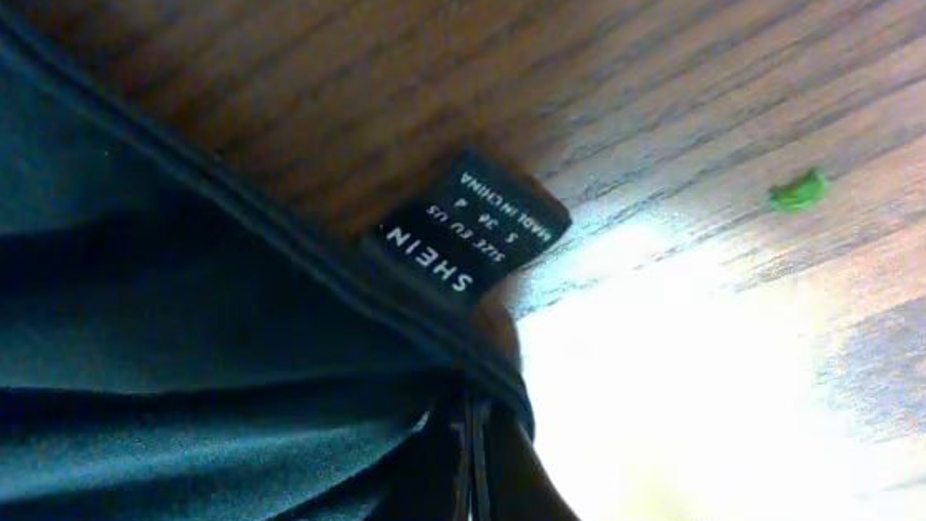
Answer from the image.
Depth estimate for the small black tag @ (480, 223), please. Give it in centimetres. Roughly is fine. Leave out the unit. 8
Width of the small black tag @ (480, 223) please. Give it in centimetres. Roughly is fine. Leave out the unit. 2
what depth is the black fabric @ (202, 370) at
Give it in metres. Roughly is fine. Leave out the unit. 0.09
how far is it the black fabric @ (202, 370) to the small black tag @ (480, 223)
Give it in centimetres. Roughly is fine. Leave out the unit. 5
